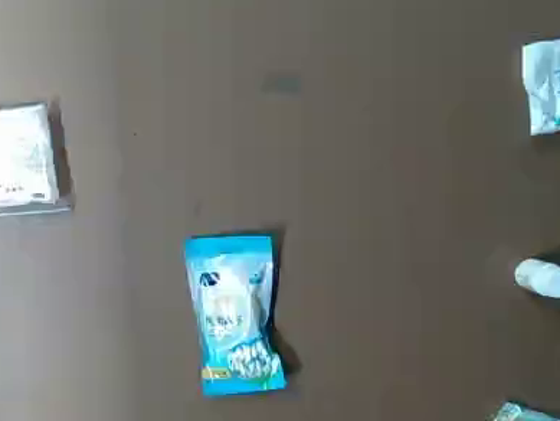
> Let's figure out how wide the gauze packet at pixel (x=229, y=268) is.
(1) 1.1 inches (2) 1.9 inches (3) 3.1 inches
3
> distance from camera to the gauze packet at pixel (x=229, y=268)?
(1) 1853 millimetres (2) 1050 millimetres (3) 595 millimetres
3
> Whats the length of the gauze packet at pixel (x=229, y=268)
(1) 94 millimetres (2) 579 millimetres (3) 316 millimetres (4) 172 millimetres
4
